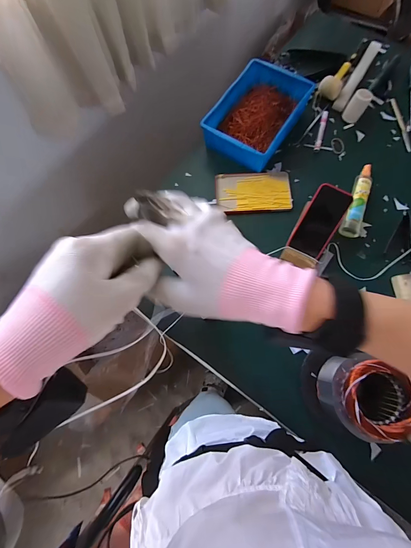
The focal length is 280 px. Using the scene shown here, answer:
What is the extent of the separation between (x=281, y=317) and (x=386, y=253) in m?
0.599

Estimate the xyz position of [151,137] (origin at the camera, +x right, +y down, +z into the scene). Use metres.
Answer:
(-0.198, -0.500, 1.012)

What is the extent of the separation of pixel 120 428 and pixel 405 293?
1173 millimetres

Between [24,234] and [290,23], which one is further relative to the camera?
[290,23]

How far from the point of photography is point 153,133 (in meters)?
1.006

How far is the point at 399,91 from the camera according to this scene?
2.560 ft

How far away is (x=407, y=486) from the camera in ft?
1.757

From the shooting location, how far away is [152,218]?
0.789 ft

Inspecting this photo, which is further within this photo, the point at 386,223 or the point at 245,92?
the point at 245,92

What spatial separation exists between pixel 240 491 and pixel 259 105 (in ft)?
2.725

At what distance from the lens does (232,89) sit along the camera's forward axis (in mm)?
754

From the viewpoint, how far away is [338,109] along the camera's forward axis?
2.582ft

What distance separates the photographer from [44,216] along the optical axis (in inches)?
34.34

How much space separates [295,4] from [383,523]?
1831 millimetres

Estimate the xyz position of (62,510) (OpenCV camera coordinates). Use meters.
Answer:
(-0.579, 0.961, 1.119)

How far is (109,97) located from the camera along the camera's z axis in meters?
0.794

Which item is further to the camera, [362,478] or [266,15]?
[266,15]

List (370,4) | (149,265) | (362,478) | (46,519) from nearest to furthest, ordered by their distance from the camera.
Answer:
(149,265) < (362,478) < (46,519) < (370,4)

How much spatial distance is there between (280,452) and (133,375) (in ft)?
2.292

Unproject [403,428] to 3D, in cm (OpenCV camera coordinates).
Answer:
(32.0, 25.0, 44.4)

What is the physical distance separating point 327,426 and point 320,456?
0.596ft

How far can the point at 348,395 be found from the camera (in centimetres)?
47.9

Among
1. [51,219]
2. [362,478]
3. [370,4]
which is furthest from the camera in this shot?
[370,4]
